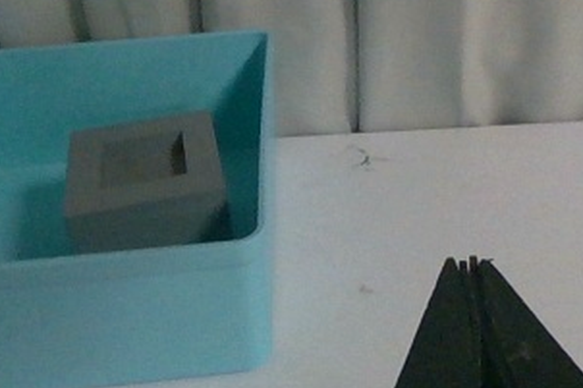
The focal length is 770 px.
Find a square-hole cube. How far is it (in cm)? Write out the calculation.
Pixel: (145, 182)
Endpoints: (67, 193), (222, 174)
Apparent span = sqrt((222 - 67)^2 + (193 - 174)^2) = 156 px
True span: about 8.6 cm
Depth = focal length * true span / apparent span = 770 * 8.6 / 156 = 42.4 cm
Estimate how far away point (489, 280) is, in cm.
9.2
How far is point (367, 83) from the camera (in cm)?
60.1
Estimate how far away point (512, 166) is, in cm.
58.0
